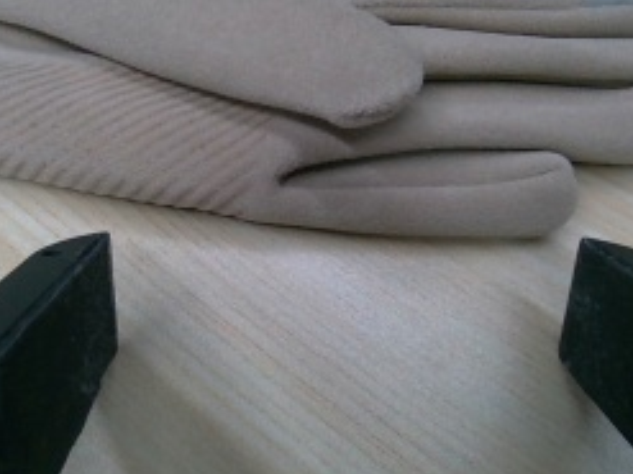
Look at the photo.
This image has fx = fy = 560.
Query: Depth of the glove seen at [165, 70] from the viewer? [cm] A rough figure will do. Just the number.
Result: 11
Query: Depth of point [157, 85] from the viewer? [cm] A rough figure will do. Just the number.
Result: 11
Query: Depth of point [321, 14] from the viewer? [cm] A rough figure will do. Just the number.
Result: 11
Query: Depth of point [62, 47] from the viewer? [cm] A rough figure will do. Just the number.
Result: 12
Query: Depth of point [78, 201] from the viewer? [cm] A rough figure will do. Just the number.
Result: 12
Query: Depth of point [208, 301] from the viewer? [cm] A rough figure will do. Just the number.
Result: 11
